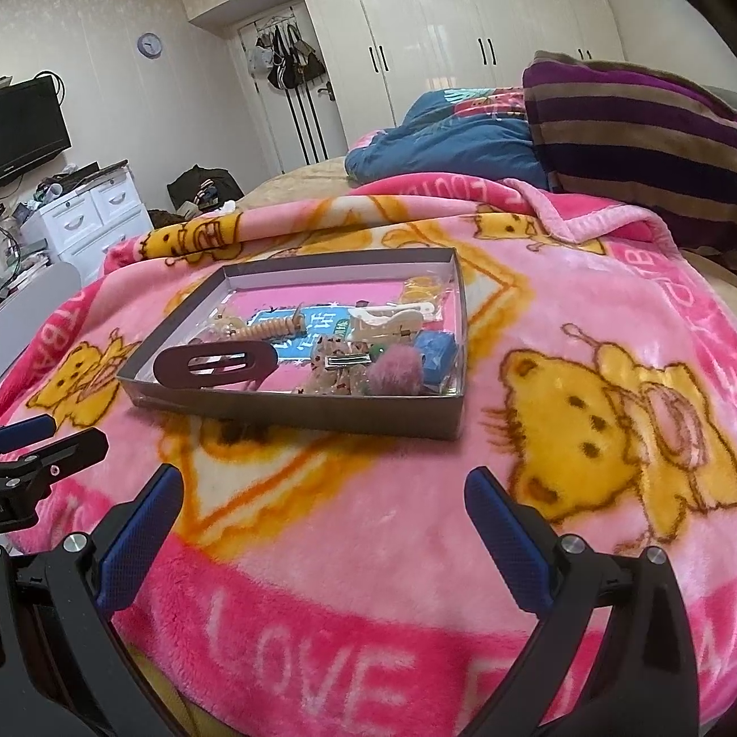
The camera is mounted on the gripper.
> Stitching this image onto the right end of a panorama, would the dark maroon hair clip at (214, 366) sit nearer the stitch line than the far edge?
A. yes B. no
A
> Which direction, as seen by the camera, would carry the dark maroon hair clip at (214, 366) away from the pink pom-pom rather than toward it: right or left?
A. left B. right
A
